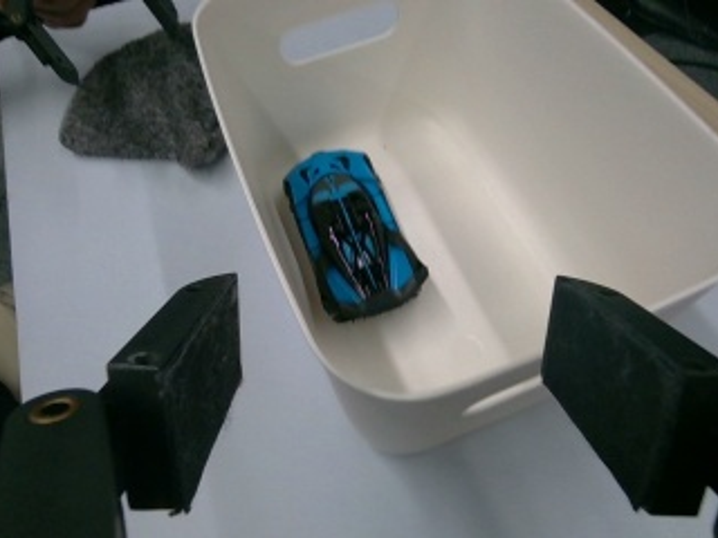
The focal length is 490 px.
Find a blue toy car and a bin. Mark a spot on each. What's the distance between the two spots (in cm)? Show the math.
Blue toy car: at (353, 236), depth ≈ 32.0 cm
Bin: at (656, 169), depth ≈ 23.0 cm
Difference across the image ≈ 14.5 cm
Depth difference = 32.0 − 23.0 = 9.0 cm
Distance = √(difference across the image² + depth difference²) = √(14.5² + 9.0²) = 17.1 cm
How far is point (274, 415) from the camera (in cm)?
30.0
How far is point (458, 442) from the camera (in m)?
0.28
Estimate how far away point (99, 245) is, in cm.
37.5
